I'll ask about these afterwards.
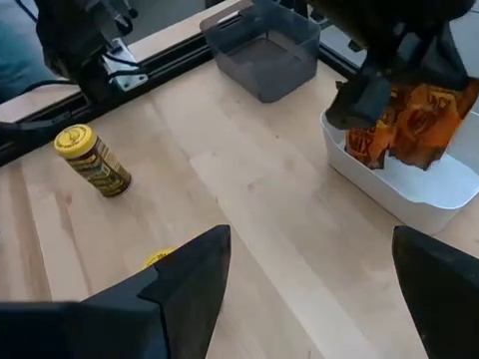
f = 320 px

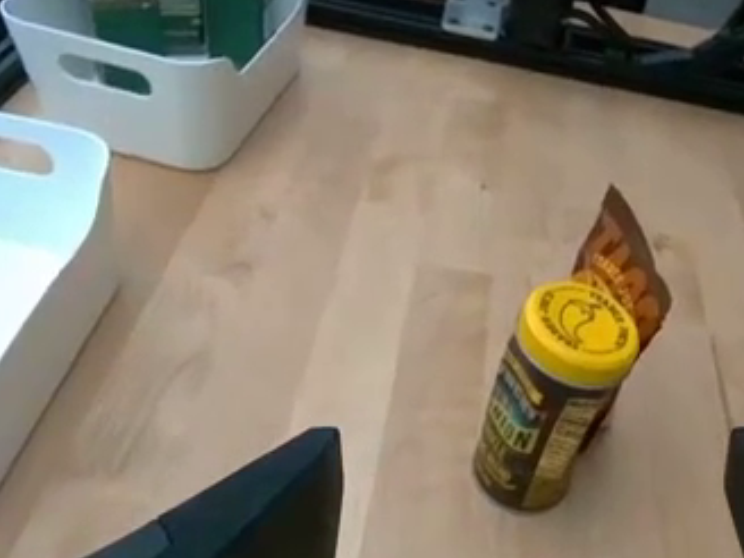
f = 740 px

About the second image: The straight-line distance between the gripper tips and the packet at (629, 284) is 22.5 cm.
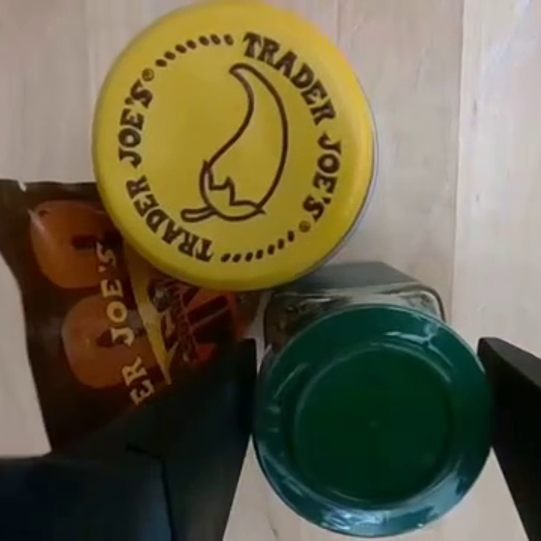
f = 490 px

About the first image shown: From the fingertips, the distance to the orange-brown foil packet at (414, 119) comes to 29.1 cm.
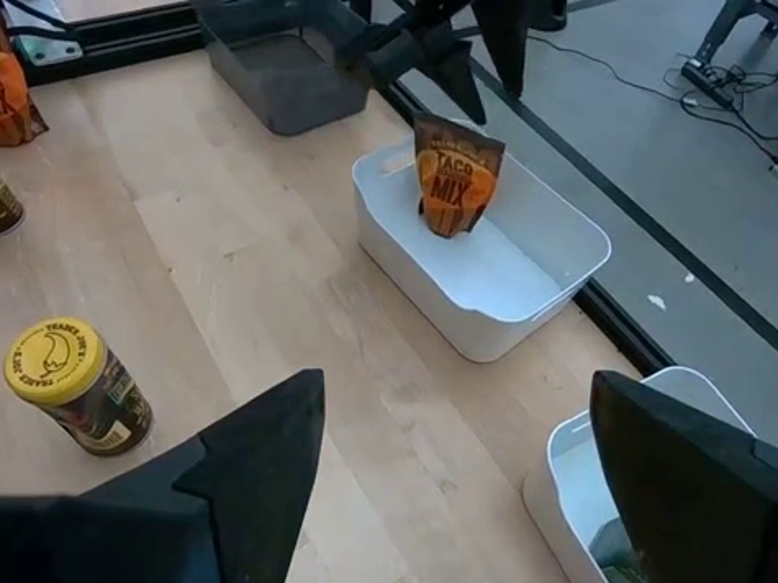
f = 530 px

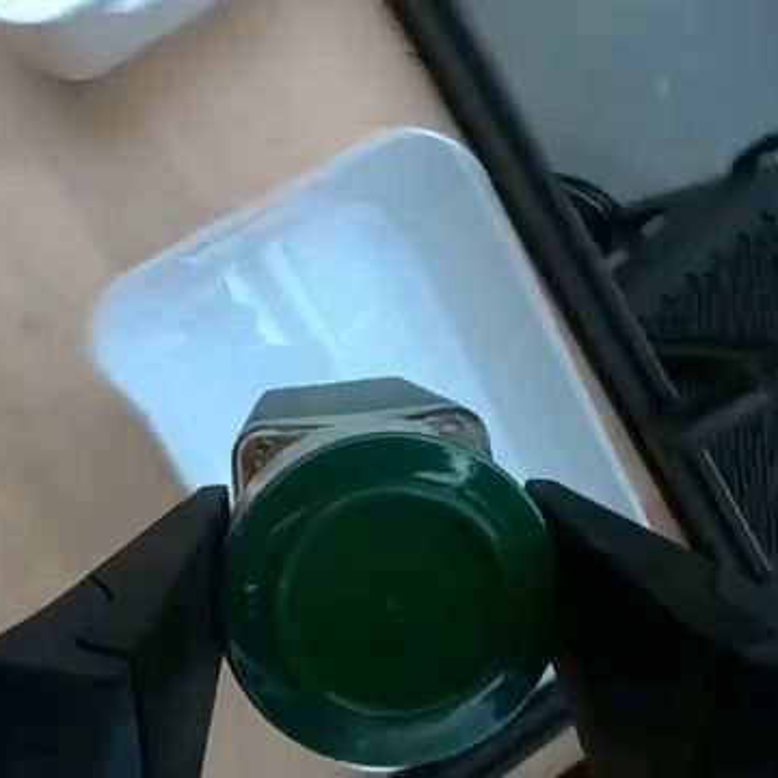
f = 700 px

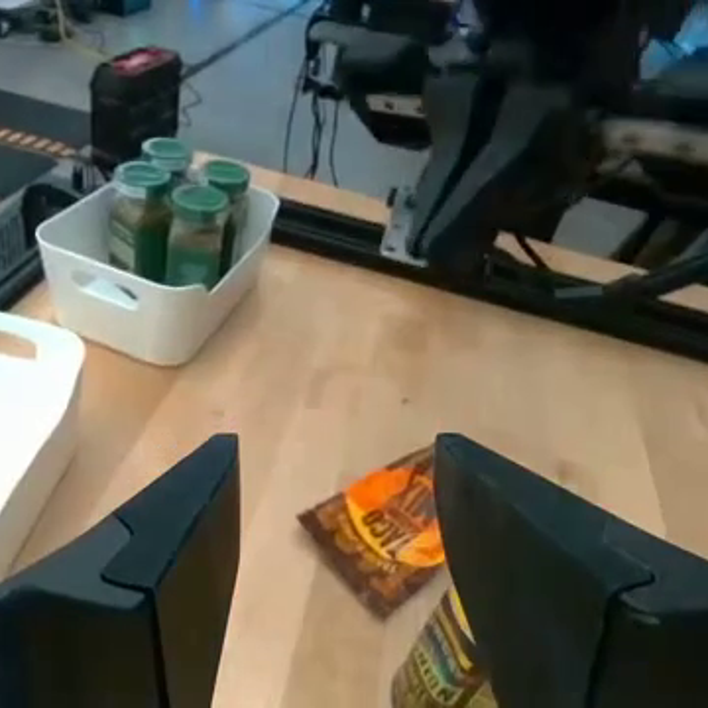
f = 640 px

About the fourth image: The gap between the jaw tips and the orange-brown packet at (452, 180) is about 37.6 cm.
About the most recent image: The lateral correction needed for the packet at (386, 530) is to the right.
